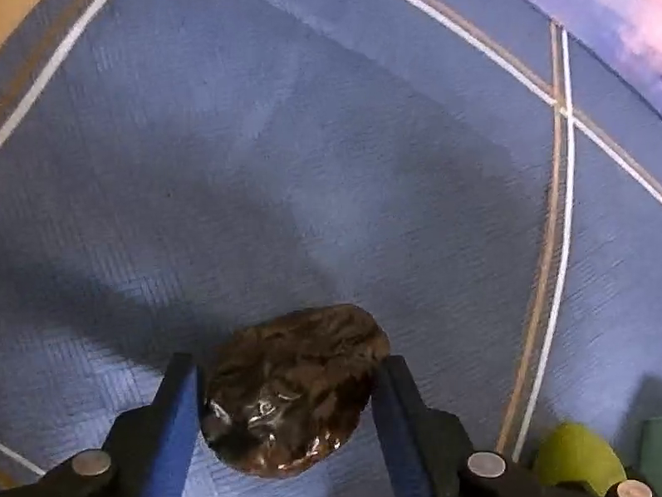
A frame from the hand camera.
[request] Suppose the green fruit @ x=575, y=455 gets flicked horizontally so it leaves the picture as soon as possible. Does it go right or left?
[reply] Right
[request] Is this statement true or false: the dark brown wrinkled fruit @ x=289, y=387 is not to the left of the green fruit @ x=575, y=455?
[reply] False
